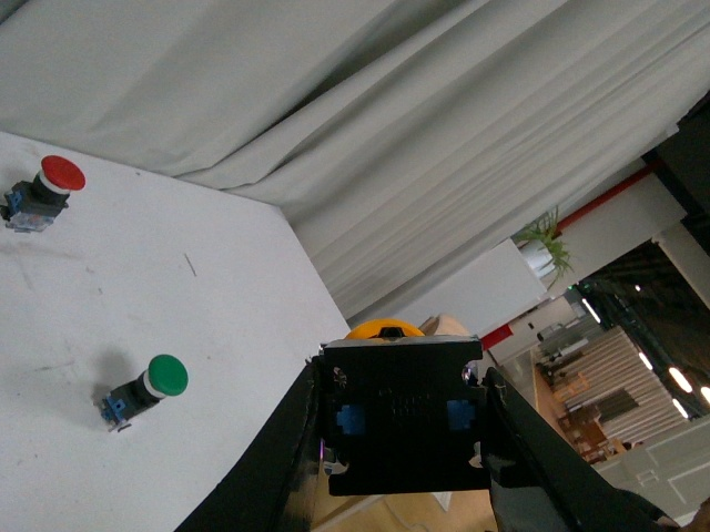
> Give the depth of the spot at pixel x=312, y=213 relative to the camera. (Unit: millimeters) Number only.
1007
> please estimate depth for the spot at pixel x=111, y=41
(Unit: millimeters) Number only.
407
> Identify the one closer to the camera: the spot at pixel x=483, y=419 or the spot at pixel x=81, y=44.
spot at pixel x=483, y=419
